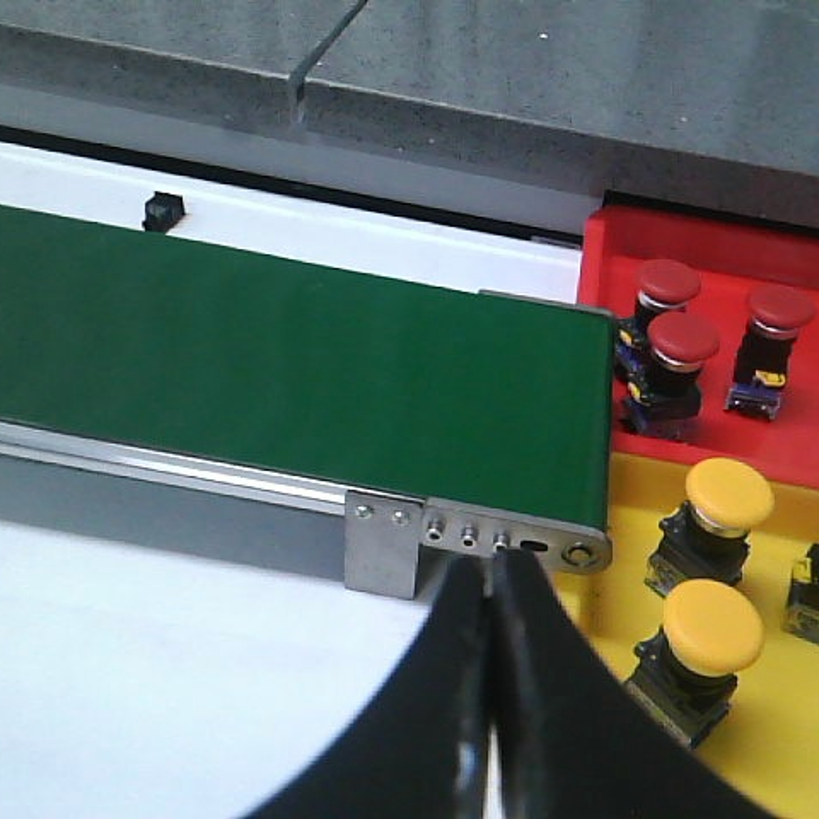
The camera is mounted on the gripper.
Using a camera frame where z increases straight out from the lens, is the z value of the yellow button located at column 710, row 623 smaller than that of the round red mushroom-head button located at column 787, row 307?
A. no
B. yes
B
When handing tools across in bottom-to-top image order, which of the yellow button located at column 710, row 623 or the round red mushroom-head button located at column 787, row 307 passes over last?
A. the round red mushroom-head button
B. the yellow button
A
If the round red mushroom-head button located at column 787, row 307 gets towed away from the middle of the image, which side goes first, right or left?
A. right
B. left
A
